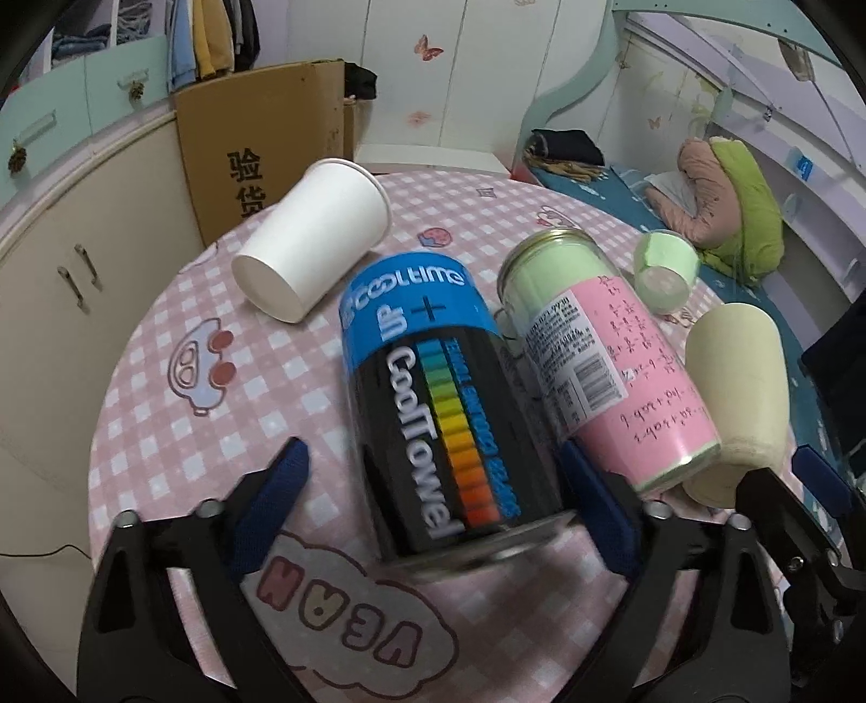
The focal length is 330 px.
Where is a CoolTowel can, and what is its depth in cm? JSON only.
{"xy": [433, 405], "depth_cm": 8.9}
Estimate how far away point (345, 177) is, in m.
0.175
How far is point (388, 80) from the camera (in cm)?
108.5
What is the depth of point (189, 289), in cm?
19.3
